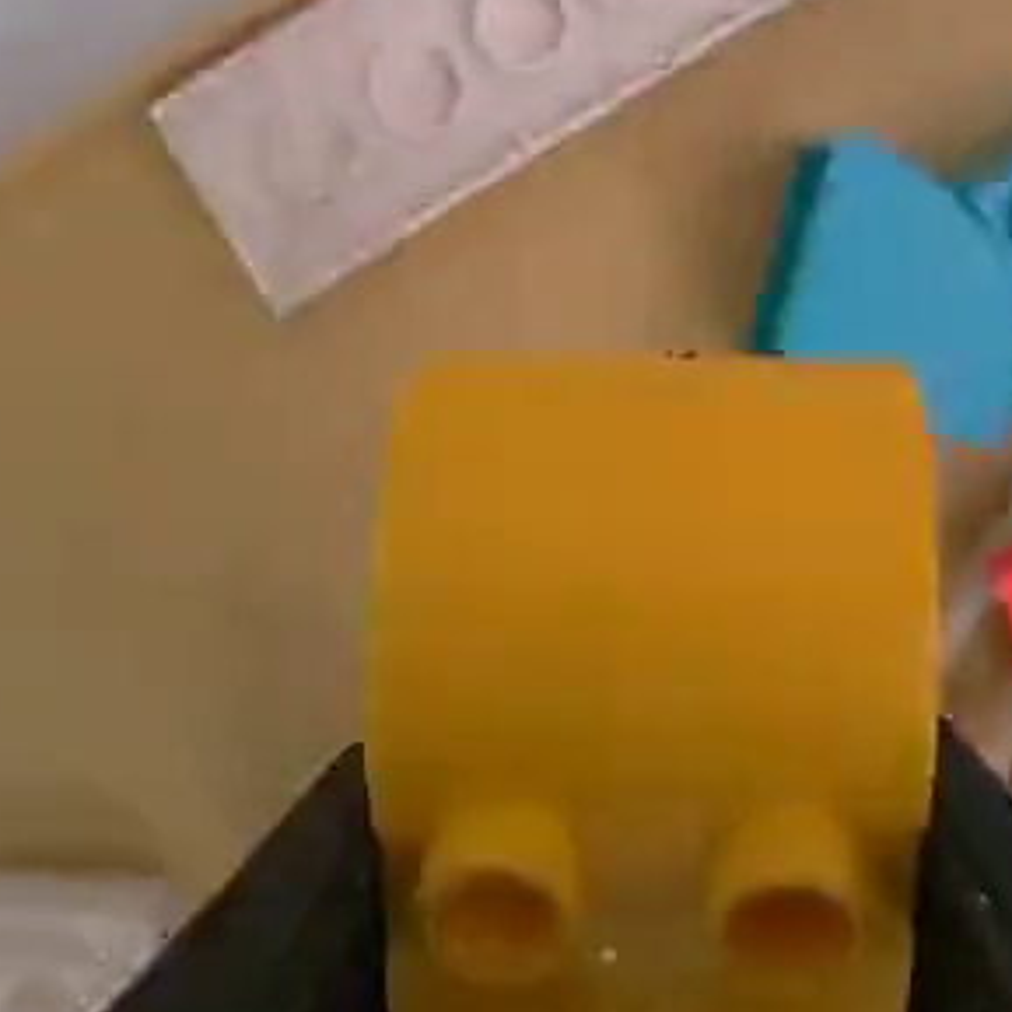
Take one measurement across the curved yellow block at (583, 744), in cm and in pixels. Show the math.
Actual size ≈ 3.1 cm
Opposite edges: (369, 744), (929, 744)
Apparent size = 929 - 369 = 560 px
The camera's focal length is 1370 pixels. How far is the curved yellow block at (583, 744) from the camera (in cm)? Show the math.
Depth = focal length · actual size / apparent size = 1370 · 3.1 / 560 = 7.6 cm
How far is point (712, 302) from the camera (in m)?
0.19
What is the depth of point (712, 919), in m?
0.08
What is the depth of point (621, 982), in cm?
8.0
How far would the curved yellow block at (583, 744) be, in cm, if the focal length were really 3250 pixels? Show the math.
Depth = focal length · actual size / apparent size = 3250 · 3.1 / 560 = 18.0 cm
